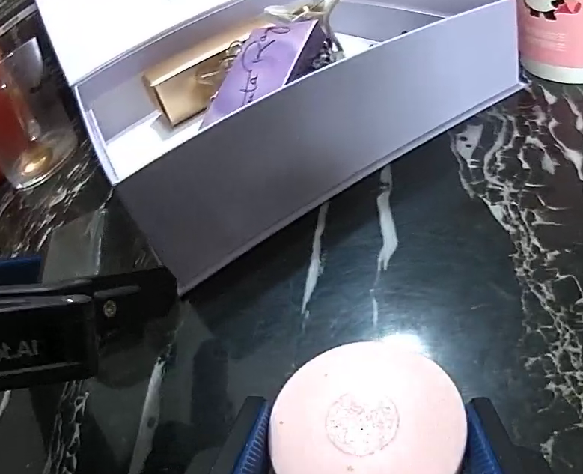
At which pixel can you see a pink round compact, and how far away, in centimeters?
(367, 436), 9.9 centimeters

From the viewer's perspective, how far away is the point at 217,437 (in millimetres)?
139

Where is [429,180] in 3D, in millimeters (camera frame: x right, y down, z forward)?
(61, -26, 199)

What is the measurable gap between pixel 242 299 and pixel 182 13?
0.277m

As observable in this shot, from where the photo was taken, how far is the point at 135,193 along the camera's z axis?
0.533 ft

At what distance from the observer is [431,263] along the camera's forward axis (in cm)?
16.4

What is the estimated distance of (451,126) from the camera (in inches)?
8.88

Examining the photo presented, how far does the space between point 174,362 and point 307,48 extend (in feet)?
0.586

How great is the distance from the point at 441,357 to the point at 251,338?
0.068 m

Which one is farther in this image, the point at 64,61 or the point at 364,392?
the point at 64,61

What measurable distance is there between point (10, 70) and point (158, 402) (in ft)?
0.938

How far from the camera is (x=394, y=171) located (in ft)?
0.691

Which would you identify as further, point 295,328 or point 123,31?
point 123,31

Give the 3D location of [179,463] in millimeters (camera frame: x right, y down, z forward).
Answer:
(-39, 72, 135)

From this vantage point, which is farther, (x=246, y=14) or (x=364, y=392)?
(x=246, y=14)

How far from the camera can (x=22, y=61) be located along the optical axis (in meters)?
0.297

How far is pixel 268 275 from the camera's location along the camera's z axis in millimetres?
185

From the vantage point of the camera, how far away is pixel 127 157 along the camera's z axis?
1.021 feet
